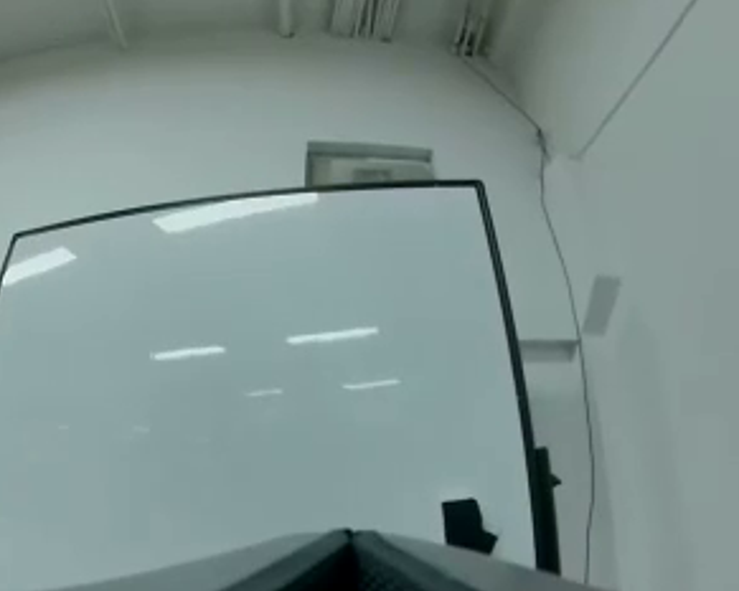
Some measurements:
From the look of it, pixel x=189, y=419 is 0.595 metres from the camera.
When pixel x=293, y=506 and pixel x=214, y=21 are compared by distance to the camera, the closer is pixel x=293, y=506.
Relative to the camera, pixel x=651, y=549 sits at a depth of 0.797 metres.
